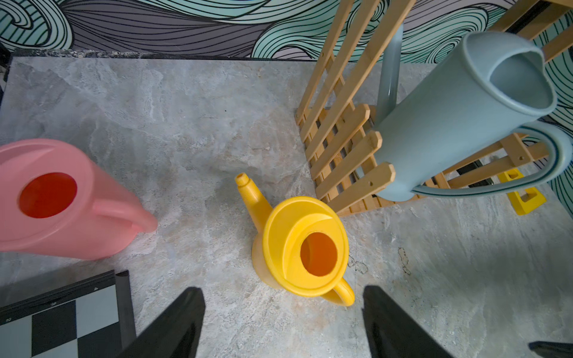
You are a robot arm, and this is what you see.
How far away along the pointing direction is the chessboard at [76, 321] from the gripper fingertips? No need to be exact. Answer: 6 cm
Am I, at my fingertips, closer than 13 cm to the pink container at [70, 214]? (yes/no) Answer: no
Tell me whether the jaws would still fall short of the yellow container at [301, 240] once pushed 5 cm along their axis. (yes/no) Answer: yes
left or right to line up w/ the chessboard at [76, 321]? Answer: left
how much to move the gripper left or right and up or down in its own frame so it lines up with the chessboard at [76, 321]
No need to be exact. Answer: left 21 cm, down 12 cm
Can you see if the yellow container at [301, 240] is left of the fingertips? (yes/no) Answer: no
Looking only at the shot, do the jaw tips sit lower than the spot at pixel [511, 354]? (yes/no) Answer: no
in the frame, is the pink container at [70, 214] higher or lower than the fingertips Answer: higher
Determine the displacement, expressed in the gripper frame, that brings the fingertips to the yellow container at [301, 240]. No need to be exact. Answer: right 2 cm, down 4 cm, forward 8 cm
